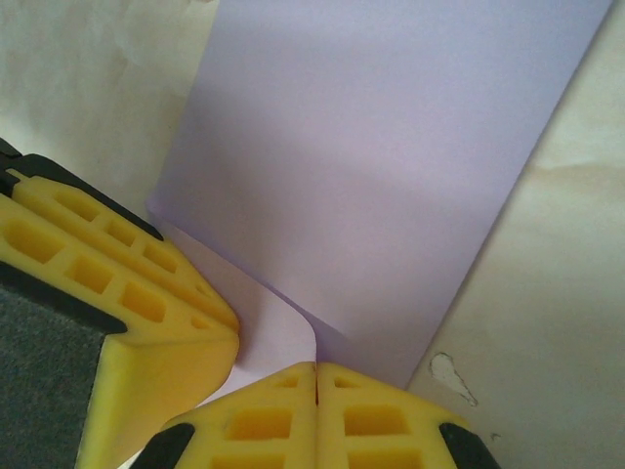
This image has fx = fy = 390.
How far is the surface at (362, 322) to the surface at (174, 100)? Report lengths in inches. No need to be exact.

approximately 4in

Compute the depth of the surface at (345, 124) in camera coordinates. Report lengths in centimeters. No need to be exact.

approximately 9cm

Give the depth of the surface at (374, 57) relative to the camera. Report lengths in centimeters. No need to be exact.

approximately 9cm

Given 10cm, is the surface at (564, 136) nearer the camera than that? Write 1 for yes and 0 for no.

1

